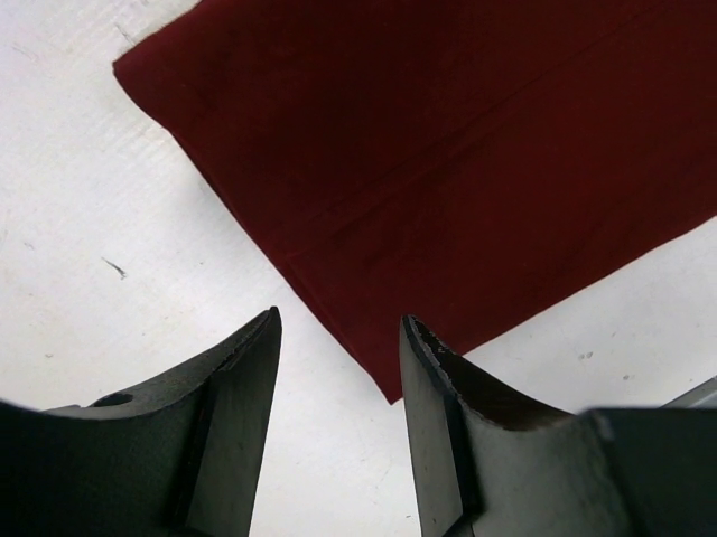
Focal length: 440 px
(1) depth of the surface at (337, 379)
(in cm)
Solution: about 27.0 centimeters
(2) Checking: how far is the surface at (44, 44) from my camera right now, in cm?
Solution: about 17.6 centimeters
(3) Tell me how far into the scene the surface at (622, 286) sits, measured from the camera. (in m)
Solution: about 0.261 meters
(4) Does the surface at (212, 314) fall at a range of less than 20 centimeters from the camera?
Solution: no
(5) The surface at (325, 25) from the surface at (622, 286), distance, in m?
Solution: about 0.221 meters
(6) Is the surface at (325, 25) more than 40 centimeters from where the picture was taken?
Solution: no
